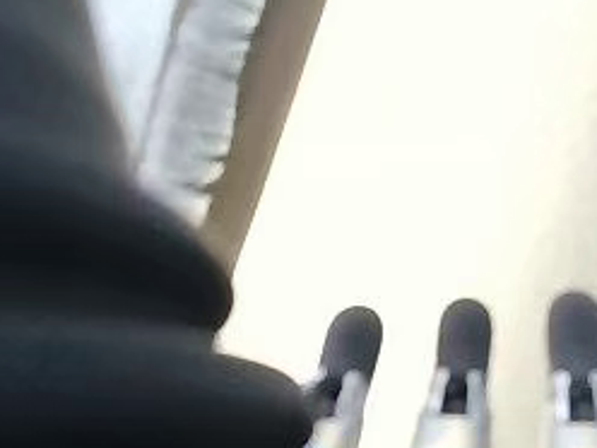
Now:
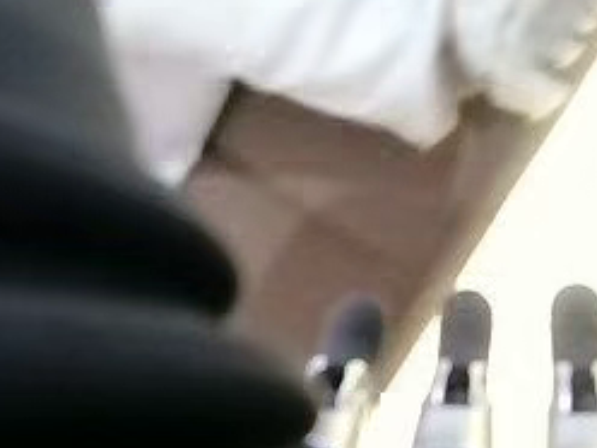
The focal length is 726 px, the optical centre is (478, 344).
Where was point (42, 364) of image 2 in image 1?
on the gripper
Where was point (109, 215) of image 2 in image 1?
on the gripper
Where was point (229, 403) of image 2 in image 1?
on the gripper
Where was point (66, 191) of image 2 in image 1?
on the gripper
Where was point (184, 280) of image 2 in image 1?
on the gripper
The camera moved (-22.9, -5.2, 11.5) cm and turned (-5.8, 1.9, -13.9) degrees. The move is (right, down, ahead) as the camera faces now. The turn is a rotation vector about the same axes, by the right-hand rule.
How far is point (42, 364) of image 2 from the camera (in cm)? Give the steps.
Match in image 1: it moves with the camera, so can't triangulate
Estimated depth ~ 5.2 cm
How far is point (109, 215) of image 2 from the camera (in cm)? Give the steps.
Match in image 1: it moves with the camera, so can't triangulate
Estimated depth ~ 6.2 cm
